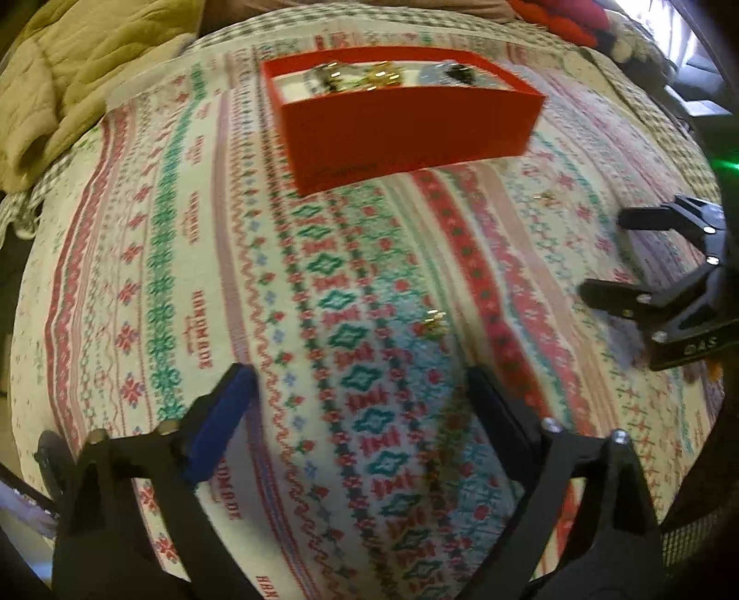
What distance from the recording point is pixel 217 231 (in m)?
0.138

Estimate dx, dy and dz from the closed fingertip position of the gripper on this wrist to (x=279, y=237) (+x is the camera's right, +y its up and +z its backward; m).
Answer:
(-0.038, 0.062, -0.004)

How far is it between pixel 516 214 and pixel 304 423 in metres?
0.158

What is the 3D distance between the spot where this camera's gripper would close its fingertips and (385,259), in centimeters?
5.2

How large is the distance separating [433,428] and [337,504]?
0.047 m

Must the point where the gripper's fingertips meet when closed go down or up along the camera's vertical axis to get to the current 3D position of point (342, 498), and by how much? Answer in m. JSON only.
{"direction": "down", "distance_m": 0.041}

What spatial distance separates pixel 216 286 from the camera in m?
0.125

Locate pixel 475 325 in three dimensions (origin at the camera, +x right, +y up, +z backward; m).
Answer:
(0.052, -0.015, -0.118)

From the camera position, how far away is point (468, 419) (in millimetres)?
99

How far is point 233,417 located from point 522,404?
96 millimetres

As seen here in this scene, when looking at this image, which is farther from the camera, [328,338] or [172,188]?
[172,188]

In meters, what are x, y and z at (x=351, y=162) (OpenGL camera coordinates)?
(-0.003, 0.068, -0.139)

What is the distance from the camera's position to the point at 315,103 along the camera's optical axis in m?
0.102

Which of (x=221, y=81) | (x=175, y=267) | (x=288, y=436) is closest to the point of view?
(x=288, y=436)

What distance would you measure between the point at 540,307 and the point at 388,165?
0.112 metres

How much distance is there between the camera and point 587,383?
0.336ft

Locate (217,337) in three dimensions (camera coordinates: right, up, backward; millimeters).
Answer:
(-63, -20, -115)

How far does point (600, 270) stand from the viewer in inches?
5.23

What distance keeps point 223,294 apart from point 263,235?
0.036 meters

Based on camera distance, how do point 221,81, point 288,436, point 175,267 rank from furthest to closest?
point 221,81 → point 175,267 → point 288,436

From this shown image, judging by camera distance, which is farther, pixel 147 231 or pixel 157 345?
pixel 147 231

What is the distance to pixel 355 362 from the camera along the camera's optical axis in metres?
0.110

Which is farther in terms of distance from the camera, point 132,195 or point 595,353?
point 132,195

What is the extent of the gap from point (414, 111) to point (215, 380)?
6.21 inches

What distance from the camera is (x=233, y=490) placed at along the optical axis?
0.085 m

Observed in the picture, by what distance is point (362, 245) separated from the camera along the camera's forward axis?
0.438 feet

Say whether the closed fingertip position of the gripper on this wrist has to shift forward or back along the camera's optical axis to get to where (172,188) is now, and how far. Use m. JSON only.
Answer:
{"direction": "forward", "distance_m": 0.024}
